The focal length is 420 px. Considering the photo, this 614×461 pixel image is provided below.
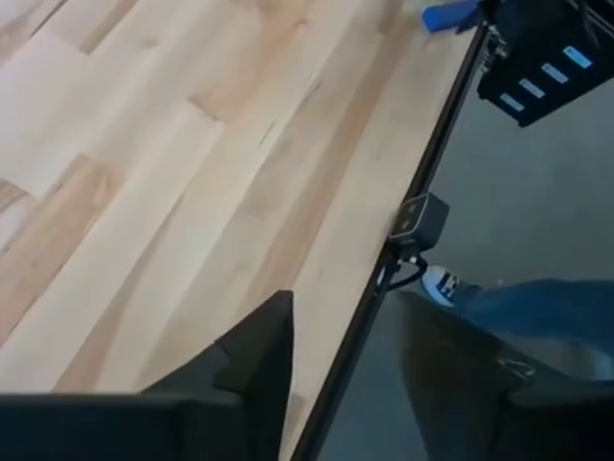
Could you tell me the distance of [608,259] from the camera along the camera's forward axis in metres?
1.75

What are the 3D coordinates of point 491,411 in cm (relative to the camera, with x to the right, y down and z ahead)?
(2.7, 2.7, 6.0)

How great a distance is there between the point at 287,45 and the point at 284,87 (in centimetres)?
5.0

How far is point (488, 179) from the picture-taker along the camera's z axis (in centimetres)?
164.4

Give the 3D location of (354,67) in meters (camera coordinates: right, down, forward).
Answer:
(0.052, -0.177, 0.451)

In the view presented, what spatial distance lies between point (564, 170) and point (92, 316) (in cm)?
198.5

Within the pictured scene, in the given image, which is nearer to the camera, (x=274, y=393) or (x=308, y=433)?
(x=274, y=393)

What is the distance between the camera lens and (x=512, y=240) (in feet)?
5.28

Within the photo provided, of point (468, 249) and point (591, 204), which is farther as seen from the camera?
point (591, 204)

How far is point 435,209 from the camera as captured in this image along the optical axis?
373 millimetres

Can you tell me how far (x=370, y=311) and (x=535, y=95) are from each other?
21.22 inches

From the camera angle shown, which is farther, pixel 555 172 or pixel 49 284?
pixel 555 172

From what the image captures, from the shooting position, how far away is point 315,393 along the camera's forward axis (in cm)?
35.6

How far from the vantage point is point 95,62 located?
0.36 m

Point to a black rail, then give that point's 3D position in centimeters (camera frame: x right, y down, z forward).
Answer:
(427, 163), at (13.1, -7.3, 45.1)

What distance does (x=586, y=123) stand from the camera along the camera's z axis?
1.91 meters

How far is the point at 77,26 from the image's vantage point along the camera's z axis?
1.201 feet

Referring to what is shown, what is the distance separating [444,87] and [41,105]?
1.353 feet
